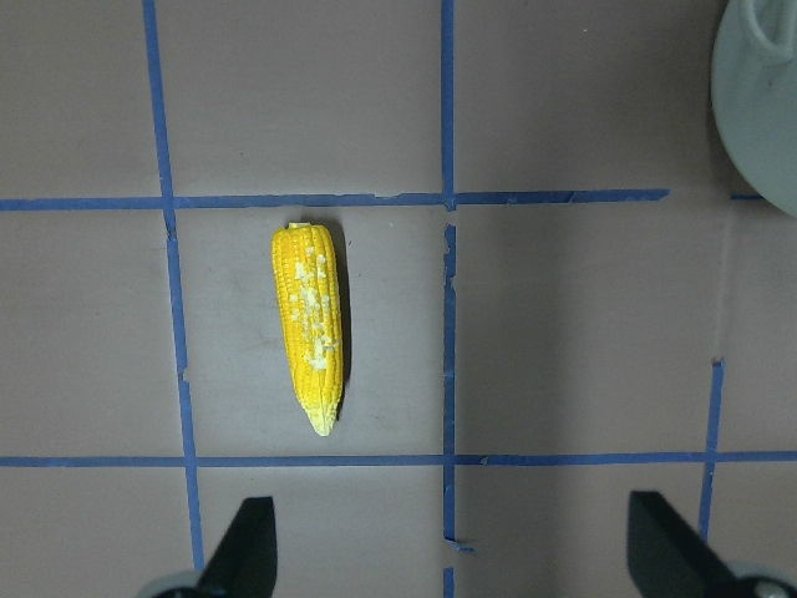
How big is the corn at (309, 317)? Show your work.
True size ≈ 18.1 cm
Endpoints: (299, 223), (323, 435)
Size in the image = sqrt((323 - 299)^2 + (435 - 223)^2) = 213 px
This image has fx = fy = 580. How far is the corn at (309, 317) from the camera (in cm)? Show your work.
Distance from the camera = focal length * true size / size in the image = 580 * 18.1 / 213 = 49.3 cm
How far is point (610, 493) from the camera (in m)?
0.534
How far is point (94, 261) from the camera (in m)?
0.496
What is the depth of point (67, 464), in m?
0.534
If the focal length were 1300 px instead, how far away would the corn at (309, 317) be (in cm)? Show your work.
Distance from the camera = focal length * true size / size in the image = 1300 * 18.1 / 213 = 110.5 cm
